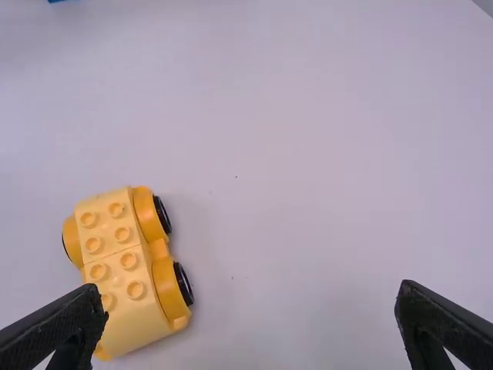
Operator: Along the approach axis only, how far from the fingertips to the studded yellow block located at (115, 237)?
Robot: 6.6 cm
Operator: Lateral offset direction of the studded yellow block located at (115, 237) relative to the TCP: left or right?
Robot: left
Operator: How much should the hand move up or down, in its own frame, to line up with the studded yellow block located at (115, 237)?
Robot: down 2.3 cm
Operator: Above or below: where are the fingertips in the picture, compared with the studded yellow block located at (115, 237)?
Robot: below
